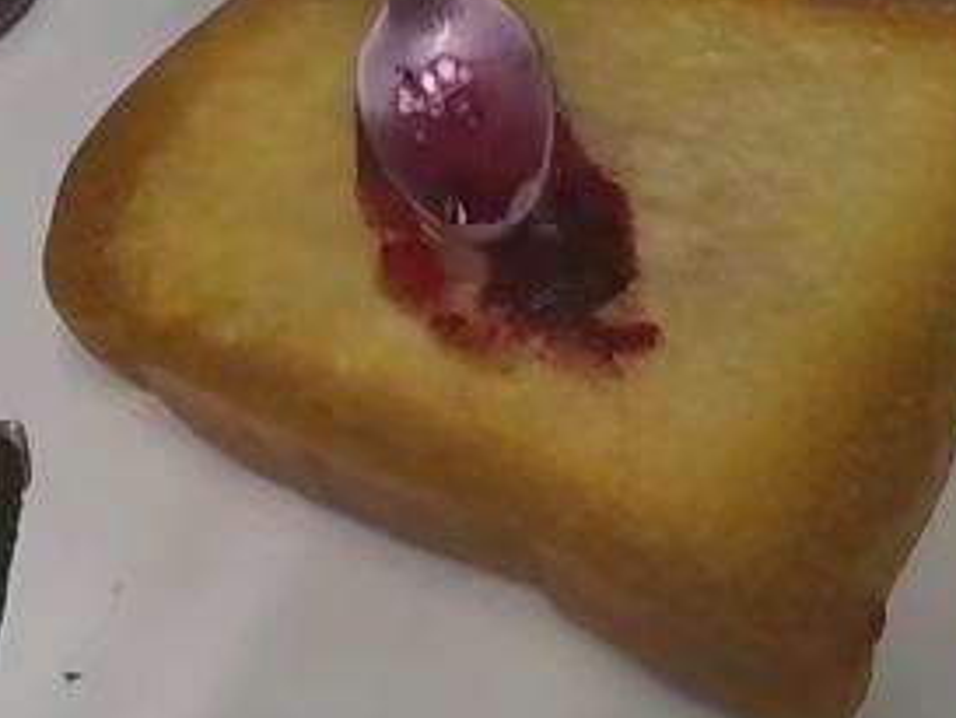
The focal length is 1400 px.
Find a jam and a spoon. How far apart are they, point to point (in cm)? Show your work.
Jam: at (541, 292), depth ≈ 18.2 cm
Spoon: at (453, 82), depth ≈ 18.5 cm
Offset in the image plane ≈ 3.0 cm
Depth offset = 18.5 - 18.2 = 0.3 cm
Total distance = √(offset in the image plane² + depth offset²) = √(3.0² + 0.3²) = 3.0 cm
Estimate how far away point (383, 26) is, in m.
0.192
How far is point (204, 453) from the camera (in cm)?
20.6
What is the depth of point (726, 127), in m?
0.194
